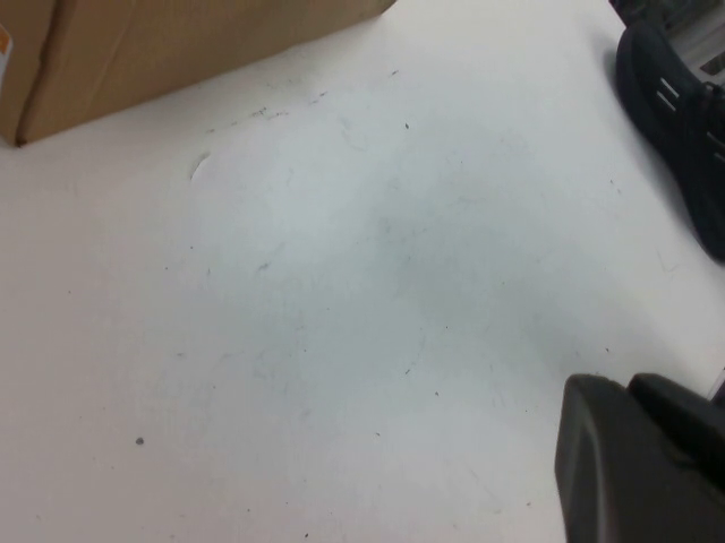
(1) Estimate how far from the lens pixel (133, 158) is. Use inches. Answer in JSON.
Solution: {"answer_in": 14.9}
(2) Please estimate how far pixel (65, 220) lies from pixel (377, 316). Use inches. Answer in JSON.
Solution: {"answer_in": 7.4}
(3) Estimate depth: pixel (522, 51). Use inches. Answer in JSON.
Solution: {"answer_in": 25.3}
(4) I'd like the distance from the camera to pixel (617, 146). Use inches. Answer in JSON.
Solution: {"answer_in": 26.5}
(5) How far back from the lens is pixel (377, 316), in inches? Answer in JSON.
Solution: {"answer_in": 17.0}
